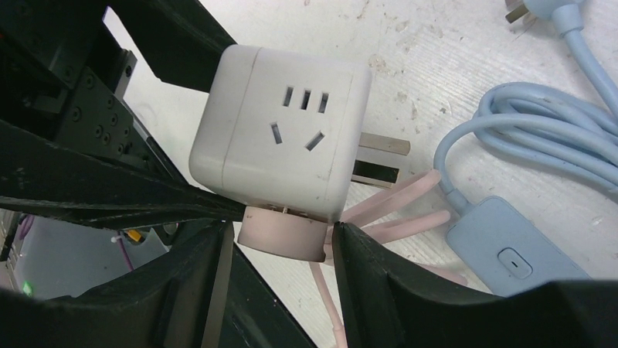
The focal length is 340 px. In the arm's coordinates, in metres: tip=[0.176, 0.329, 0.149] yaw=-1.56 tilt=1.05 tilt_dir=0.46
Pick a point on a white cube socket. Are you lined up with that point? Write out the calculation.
White cube socket: at (273, 154)
Where the gripper would land if it went straight down: (391, 212)
Gap right in the image ≈ 0.020 m (measured in the arm's xy plane; from this camera angle, the point appears left of the landing spot)
Gap up in the image ≈ 0.028 m
Image right, in the arm's axes = (cos(yaw), sin(yaw)) = (cos(-1.56), sin(-1.56)) = (0.011, -1.000)
Image up, in the arm's axes = (-sin(yaw), cos(yaw)) = (1.000, 0.011)
Move = gap right × image right + gap up × image up = 0.020 × (0.011, -1.000) + 0.028 × (1.000, 0.011) = (0.028, -0.020) m
Goal = tip + move = (0.176, 0.329) + (0.028, -0.020) = (0.204, 0.309) m
Distance to move = √(0.028² + (-0.020)²) = 0.034 m
Lined up (within 0.02 m)? 0.034 ≥ 0.02, so no
